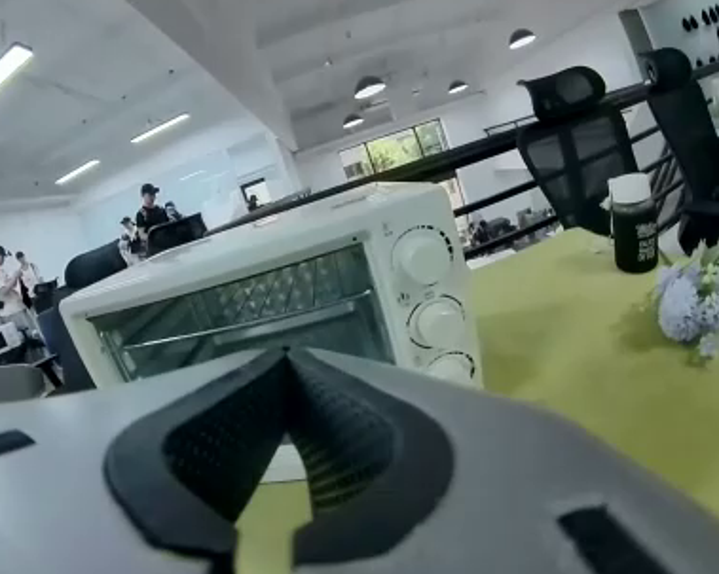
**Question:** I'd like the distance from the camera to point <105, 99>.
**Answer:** about 100.7 in

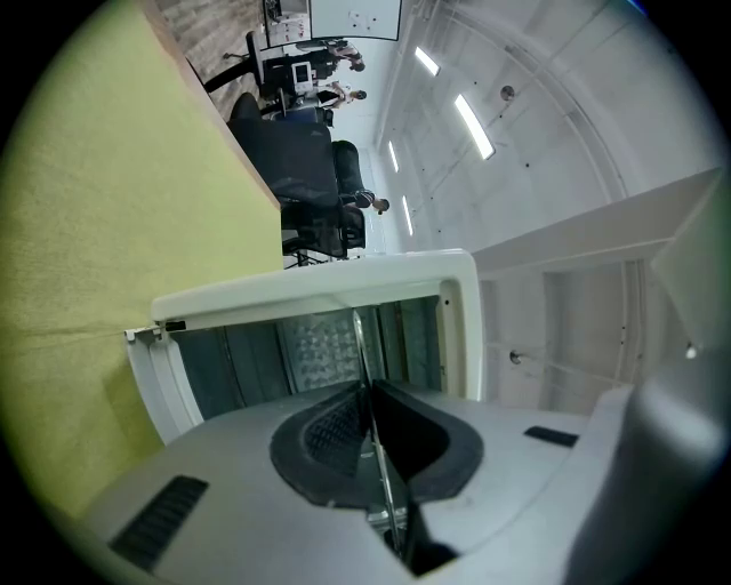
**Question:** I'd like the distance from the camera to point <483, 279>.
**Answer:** about 117.2 in

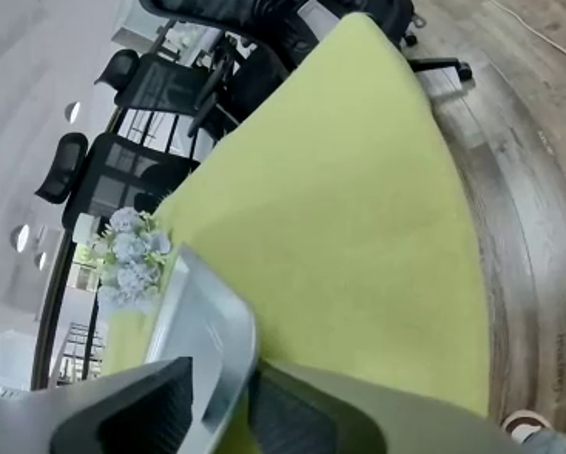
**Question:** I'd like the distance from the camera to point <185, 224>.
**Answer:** about 11.4 in

